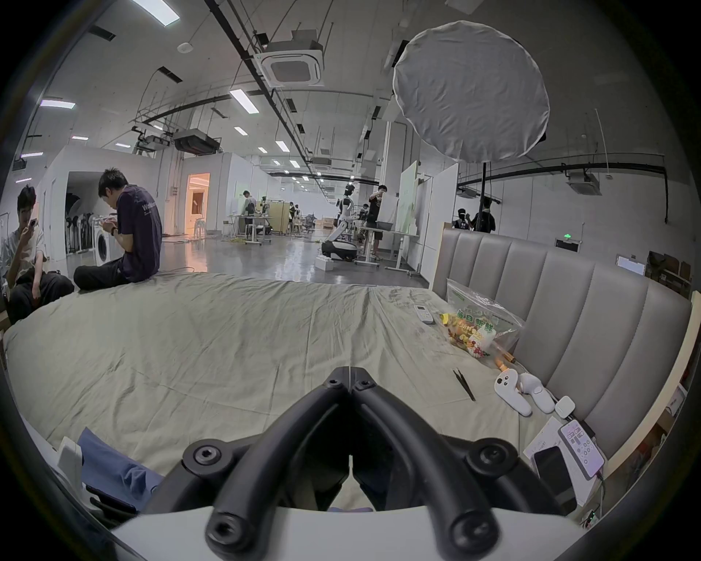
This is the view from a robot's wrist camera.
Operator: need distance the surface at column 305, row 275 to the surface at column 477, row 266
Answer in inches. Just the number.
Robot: 95.7
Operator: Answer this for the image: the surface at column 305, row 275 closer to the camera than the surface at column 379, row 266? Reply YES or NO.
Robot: YES
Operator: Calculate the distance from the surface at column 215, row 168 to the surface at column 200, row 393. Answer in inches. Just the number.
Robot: 299.3
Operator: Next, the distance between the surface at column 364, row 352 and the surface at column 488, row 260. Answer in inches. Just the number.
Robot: 21.5
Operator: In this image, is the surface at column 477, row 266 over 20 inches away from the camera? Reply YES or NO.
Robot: YES
